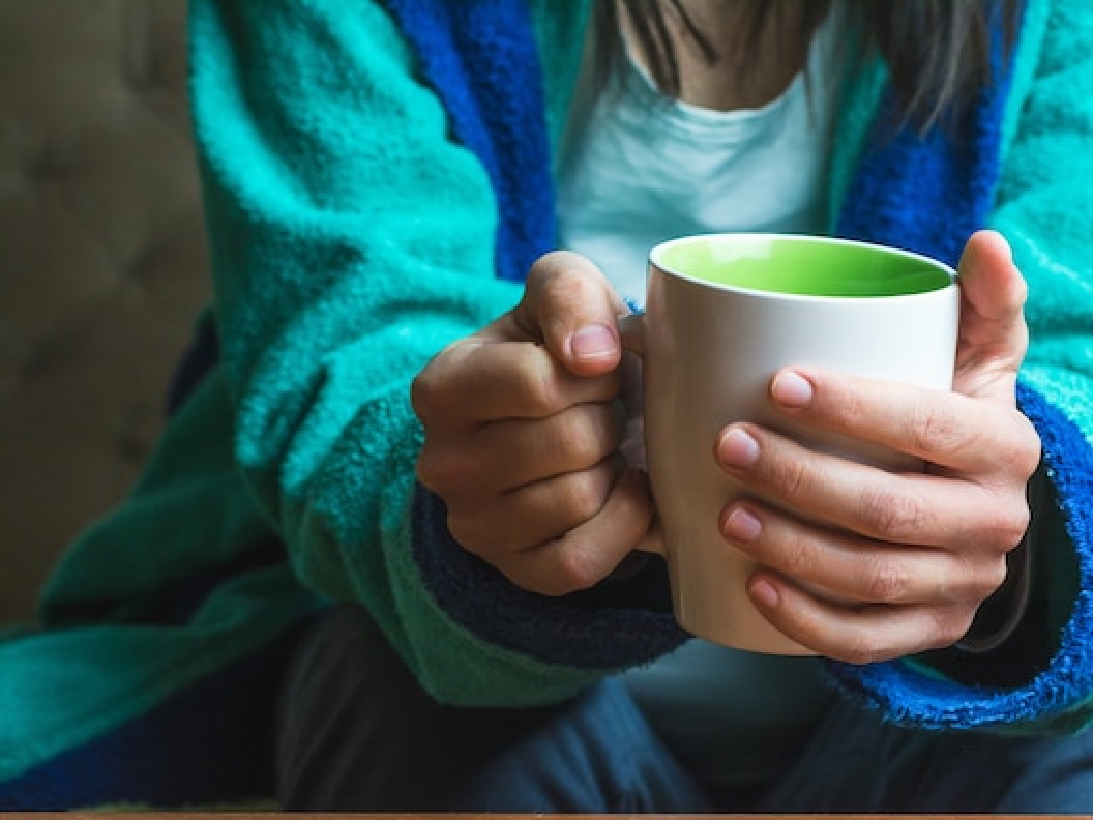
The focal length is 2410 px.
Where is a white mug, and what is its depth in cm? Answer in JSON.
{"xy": [735, 367], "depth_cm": 64.4}
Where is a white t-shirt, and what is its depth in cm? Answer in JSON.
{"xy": [619, 224], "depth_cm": 97.9}
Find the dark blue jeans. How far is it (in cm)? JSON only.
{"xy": [835, 765], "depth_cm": 86.6}
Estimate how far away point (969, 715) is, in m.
0.747
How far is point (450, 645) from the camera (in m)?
0.782
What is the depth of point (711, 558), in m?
0.680
